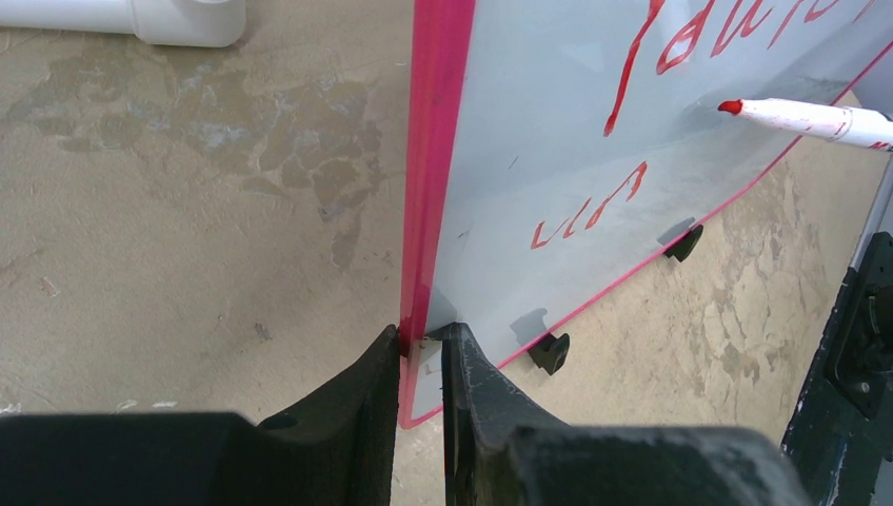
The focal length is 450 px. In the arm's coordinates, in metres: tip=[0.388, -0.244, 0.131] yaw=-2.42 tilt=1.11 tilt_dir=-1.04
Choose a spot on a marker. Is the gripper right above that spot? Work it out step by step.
Marker: at (857, 127)
Going straight down, the gripper lands at: (429, 331)
Offset right in the picture: about 0.099 m
Offset up in the picture: about 0.055 m
Picture right, in the arm's axes = (cos(yaw), sin(yaw)) = (cos(-2.42), sin(-2.42)) = (-0.751, -0.661)
Picture up, in the arm's axes = (-sin(yaw), cos(yaw)) = (0.661, -0.751)
Move = offset right * picture right + offset up * picture up = 0.099 * (-0.751, -0.661) + 0.055 * (0.661, -0.751) = (-0.038, -0.107) m
Goal = tip + move = (0.388, -0.244) + (-0.038, -0.107) = (0.350, -0.351) m
Length of the move = sqrt((-0.038)^2 + (-0.107)^2) = 0.114 m
Lined up (within 0.02 m)? 0.114 >= 0.02, so no
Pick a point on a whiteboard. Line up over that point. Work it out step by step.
Whiteboard: at (578, 153)
Going straight down, the gripper lands at: (429, 331)
Offset right in the picture: about 0.019 m
Offset up in the picture: about 0.041 m
Picture right, in the arm's axes = (cos(yaw), sin(yaw)) = (cos(-2.42), sin(-2.42)) = (-0.751, -0.661)
Picture up, in the arm's axes = (-sin(yaw), cos(yaw)) = (0.661, -0.751)
Move = offset right * picture right + offset up * picture up = 0.019 * (-0.751, -0.661) + 0.041 * (0.661, -0.751) = (0.013, -0.043) m
Goal = tip + move = (0.388, -0.244) + (0.013, -0.043) = (0.401, -0.287) m
Length of the move = sqrt(0.013^2 + (-0.043)^2) = 0.045 m
Lined up already (within 0.02 m)? 0.045 >= 0.02, so no
